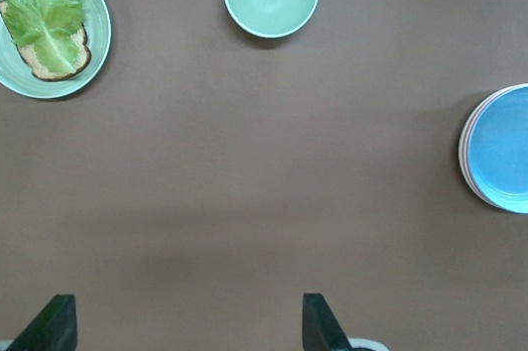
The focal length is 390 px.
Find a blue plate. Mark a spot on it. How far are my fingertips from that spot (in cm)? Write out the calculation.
Where the fingertips would meet: pixel (190, 302), depth ~ 16.4 cm
Blue plate: pixel (499, 138), depth ~ 60.0 cm
Forward = object depth - fingertip depth = 60.0 - 16.4 = 43.6 cm
Right of the fingertips ~ 45.9 cm
Down from the fingertips ~ -9.2 cm
Distance = sqrt(forward**2 + right**2 + down**2) = sqrt(43.6**2 + 45.9**2 + (-9.2)**2) = 64.0 cm
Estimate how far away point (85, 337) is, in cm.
62.7
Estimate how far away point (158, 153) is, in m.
0.602
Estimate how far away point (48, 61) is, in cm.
56.1
